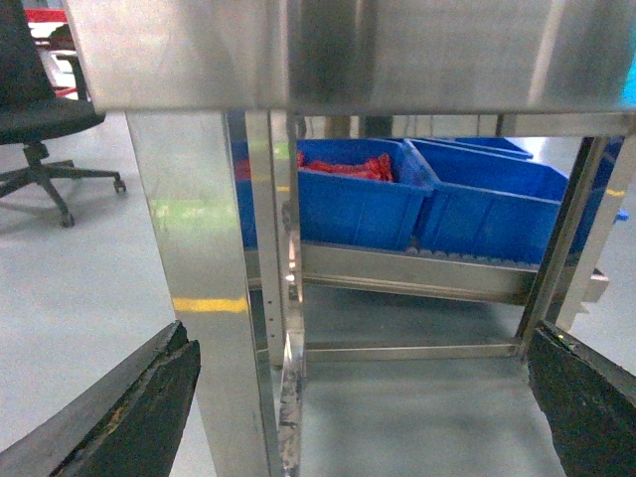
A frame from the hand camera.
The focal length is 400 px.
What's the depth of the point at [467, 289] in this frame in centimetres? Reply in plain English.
Looks like 95 cm.
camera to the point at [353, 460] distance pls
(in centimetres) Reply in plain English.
Somewhere near 80 cm.
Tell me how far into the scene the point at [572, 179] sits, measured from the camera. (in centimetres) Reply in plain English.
Close to 79 cm.
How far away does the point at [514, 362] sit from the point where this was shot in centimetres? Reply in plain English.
104 cm, roughly.
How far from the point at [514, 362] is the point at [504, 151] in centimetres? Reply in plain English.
My estimate is 66 cm.
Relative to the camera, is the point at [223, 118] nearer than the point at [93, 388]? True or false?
False.
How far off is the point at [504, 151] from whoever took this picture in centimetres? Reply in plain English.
It's 127 cm away.
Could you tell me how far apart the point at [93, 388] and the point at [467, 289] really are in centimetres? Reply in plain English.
roughly 96 cm
